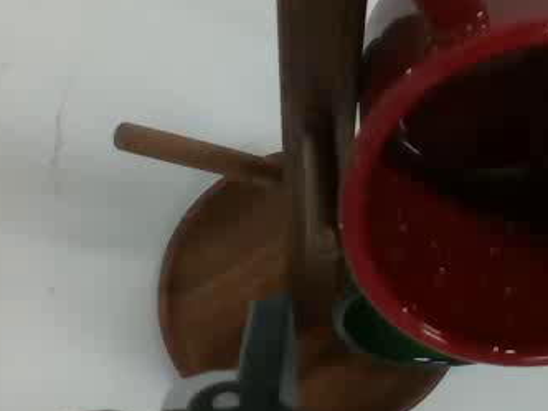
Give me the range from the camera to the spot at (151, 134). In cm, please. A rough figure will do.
35
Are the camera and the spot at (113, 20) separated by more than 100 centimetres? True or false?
False
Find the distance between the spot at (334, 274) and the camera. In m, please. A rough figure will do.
0.41
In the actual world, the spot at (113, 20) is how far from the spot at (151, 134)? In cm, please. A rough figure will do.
21
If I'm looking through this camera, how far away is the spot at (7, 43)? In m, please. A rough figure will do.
0.54
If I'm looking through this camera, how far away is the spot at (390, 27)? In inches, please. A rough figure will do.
12
